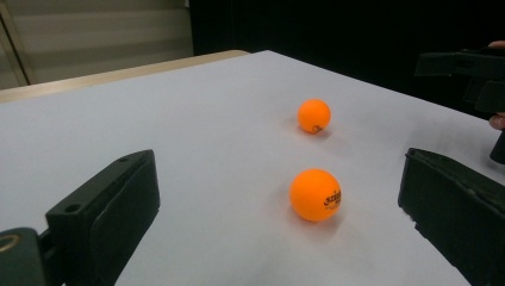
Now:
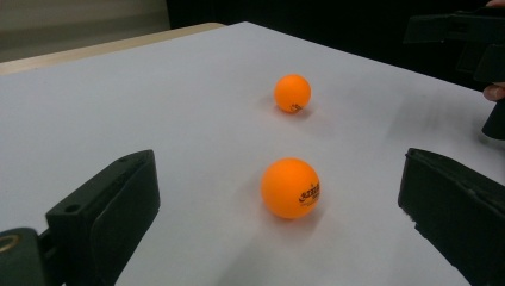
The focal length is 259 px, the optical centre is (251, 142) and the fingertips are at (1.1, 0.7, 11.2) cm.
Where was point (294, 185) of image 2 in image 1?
[320, 191]
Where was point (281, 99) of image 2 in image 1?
[304, 120]
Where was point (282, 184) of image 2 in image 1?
[309, 190]
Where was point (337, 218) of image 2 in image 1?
[356, 223]
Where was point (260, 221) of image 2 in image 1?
[287, 223]
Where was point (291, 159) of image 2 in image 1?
[315, 169]
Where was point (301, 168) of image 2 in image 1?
[325, 177]
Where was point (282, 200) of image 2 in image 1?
[309, 204]
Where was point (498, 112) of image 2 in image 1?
[503, 139]
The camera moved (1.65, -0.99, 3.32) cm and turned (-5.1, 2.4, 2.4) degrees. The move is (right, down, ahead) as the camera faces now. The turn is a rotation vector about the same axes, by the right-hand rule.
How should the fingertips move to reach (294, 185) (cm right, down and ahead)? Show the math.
Same point in image 1: (320, 191)
Lens distortion: small
Corrected for the turn = (320, 191) rotated by (5.1, -2.4, -2.4) degrees = (309, 164)
Parallax in y = 164 - 185 = -21 px
Pixels from centre = 164 - 142 = 22 px
Depth = (focal length * move down - pixels from centre * move ahead) / parallax = (259 * (-0.99) - 22 * 3.32) / (-21) = (-256.41 - 73.04) / (-21) = -329.45 / (-21) = 15.7 cm
Right of the camera = (x - centre x) * depth / focal length = (294 - 251) * 15.7 / 259 = 2.6 cm
Down from the camera = (y - centre y) * depth / focal length = (185 - 142) * 15.7 / 259 = 2.6 cm
From the fingertips = (right, down, depth) - fingertips = (2.6, 2.6, 15.7) - (1.1, 0.7, 11.2) = (1.5, 1.9, 4.5) cm
Between the fingers? no
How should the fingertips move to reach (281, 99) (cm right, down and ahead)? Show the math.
Same point in image 1: (304, 120)
Lens distortion: small
Corrected for the turn = (304, 120) rotated by (5.1, -2.4, -2.4) degrees = (292, 95)
Parallax in x = 292 - 281 = 11 px
Pixels from centre = 292 - 251 = 41 px
Depth = (focal length * move right - pixels from centre * move ahead) / parallax = (259 * 1.65 - 41 * 3.32) / 11 = (427.35 - 136.12) / 11 = 291.23 / 11 = 26.5 cm
Right of the camera = (x - centre x) * depth / focal length = (281 - 251) * 26.5 / 259 = 3.1 cm
Down from the camera = (y - centre y) * depth / focal length = (99 - 142) * 26.5 / 259 = -4.4 cm
From the fingertips = (right, down, depth) - fingertips = (3.1, -4.4, 26.5) - (1.1, 0.7, 11.2) = (2.0, -5.1, 15.3) cm
Between the fingers? no
